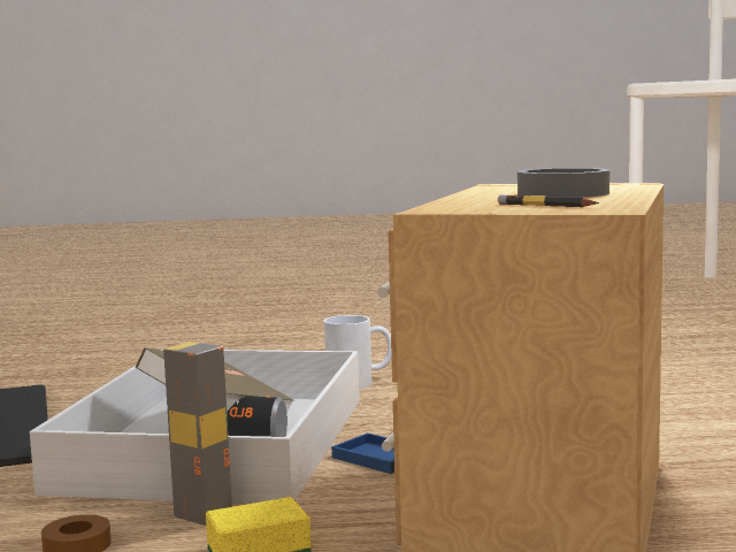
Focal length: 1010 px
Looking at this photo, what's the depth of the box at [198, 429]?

1.030 m

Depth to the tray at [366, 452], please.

1.248 m

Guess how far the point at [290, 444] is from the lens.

1.086 m

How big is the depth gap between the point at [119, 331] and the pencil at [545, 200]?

1.113 m

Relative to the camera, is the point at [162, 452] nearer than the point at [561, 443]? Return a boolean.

False

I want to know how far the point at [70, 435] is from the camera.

1.126 m

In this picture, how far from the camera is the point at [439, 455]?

0.900 m

